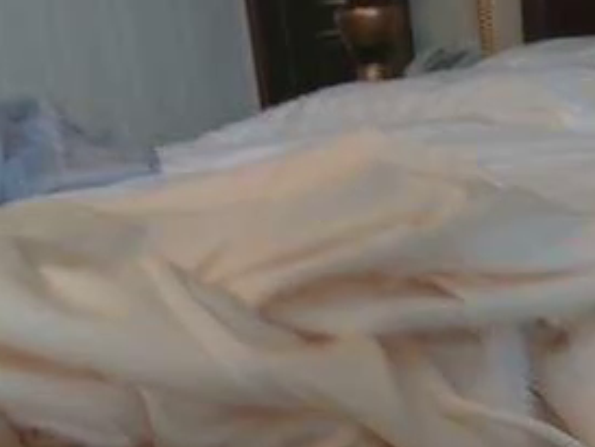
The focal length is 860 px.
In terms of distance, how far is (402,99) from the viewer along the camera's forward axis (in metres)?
1.264

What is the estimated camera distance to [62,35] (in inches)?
138.91

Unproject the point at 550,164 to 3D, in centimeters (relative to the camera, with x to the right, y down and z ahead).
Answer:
(21.1, -4.9, 71.3)

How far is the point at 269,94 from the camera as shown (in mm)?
3870

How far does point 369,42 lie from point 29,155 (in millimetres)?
1762

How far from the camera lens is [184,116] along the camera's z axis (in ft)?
12.486

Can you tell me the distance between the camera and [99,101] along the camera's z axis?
3621 mm

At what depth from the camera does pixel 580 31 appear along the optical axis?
7.250ft

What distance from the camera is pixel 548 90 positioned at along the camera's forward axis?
3.280ft

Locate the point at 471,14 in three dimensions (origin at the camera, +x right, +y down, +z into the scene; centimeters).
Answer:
(52.7, -62.9, 261.4)

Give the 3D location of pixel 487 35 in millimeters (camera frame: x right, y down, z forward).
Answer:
(565, -555, 2571)

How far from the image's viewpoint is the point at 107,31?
3615 mm

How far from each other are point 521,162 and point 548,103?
272 mm

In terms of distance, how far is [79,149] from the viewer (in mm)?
1120
